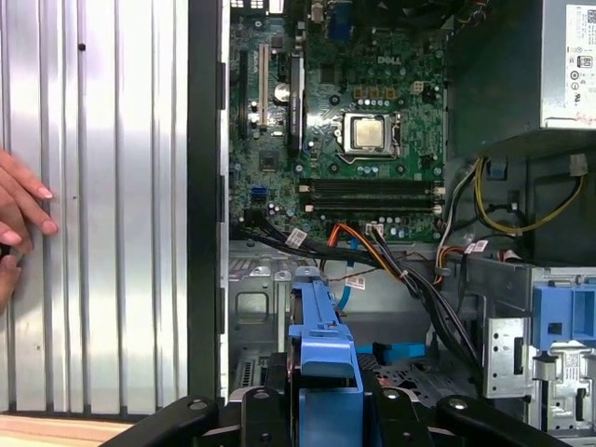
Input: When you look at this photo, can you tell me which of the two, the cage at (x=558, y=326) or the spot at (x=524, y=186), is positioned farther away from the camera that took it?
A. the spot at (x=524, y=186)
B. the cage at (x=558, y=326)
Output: A
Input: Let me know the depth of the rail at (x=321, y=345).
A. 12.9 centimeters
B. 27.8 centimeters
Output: A
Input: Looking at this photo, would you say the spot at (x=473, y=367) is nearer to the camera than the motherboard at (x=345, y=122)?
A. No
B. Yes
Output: B
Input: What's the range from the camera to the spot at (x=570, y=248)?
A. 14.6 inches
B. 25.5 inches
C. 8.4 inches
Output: A
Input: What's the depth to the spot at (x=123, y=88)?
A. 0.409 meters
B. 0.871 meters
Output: A
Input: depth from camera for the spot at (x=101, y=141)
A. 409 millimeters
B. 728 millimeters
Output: A
